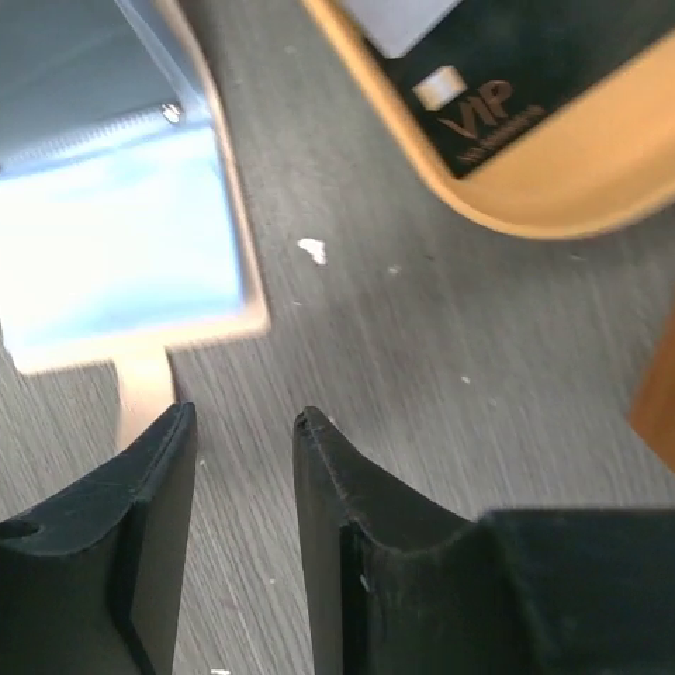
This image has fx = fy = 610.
<question>If I tell the robot to shift its gripper rightward in the camera frame, will that help it reach the black card at pixel (522, 85)?</question>
<answer>Yes</answer>
<question>Is the gripper's left side, from the camera's view, the side facing the black card at pixel (522, 85)?</question>
<answer>No</answer>
